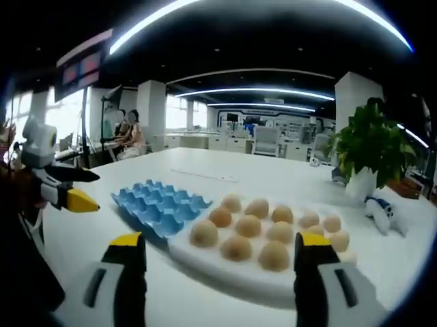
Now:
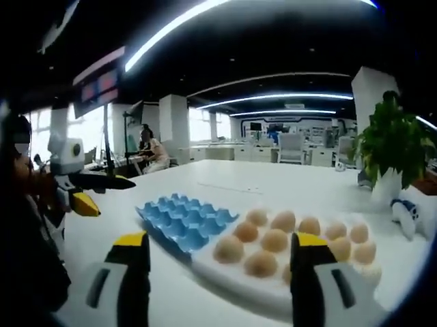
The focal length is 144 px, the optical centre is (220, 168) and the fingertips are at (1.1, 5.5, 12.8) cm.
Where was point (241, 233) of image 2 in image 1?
[215, 218]
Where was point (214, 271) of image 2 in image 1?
[190, 255]
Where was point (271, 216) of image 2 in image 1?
[245, 204]
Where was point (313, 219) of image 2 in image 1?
[287, 207]
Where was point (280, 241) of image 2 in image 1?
[254, 227]
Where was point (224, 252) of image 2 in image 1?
[199, 237]
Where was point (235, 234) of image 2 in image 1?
[210, 220]
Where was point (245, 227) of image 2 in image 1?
[219, 213]
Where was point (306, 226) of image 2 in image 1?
[279, 214]
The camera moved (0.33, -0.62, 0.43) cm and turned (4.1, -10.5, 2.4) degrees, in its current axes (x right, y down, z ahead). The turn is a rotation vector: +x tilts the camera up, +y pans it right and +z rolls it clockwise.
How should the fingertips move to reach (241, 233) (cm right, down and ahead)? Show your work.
In image 1: (215, 218)
Lens distortion: small
With the camera's turn undone = (215, 218) rotated by (-4.1, 10.5, -2.4) degrees = (244, 230)
Disparity in x = 244 − 241 = 3 px, too small to triangulate
Depth by eye ≈ 20.5 cm
Right of the camera ≈ 3.3 cm
Down from the camera ≈ 10.1 cm
Offset = (right, down, depth) − fingertips = (3.3, 10.1, 20.5) − (1.1, 5.5, 12.8) = (2.2, 4.6, 7.7) cm
Is that point where the fingertips would close? no
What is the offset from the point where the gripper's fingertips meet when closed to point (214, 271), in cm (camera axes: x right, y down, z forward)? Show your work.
In image 1: (190, 255)
Lens distortion: too large to triangulate
Depth by eye ≈ 14.5 cm
Right of the camera ≈ -0.8 cm
Down from the camera ≈ 12.9 cm
Offset = (right, down, depth) − fingertips = (-0.8, 12.9, 14.5) − (1.1, 5.5, 12.8) = (-1.9, 7.4, 1.7) cm
Is that point where the fingertips would close? no
